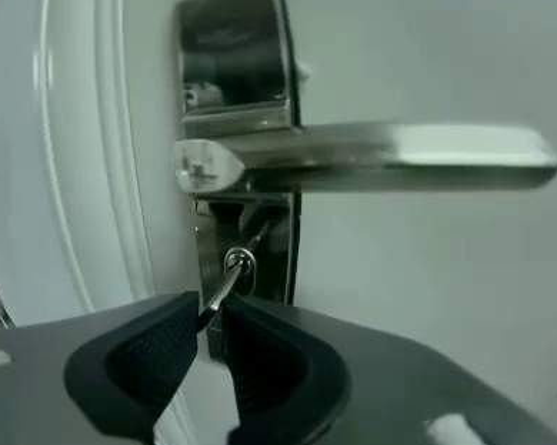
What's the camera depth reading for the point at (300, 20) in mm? about 92 mm
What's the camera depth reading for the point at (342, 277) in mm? about 147 mm
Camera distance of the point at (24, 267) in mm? about 236 mm
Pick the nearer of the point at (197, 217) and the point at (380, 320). the point at (197, 217)
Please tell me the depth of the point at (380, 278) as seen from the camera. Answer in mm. about 143 mm
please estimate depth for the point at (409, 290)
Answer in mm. about 142 mm
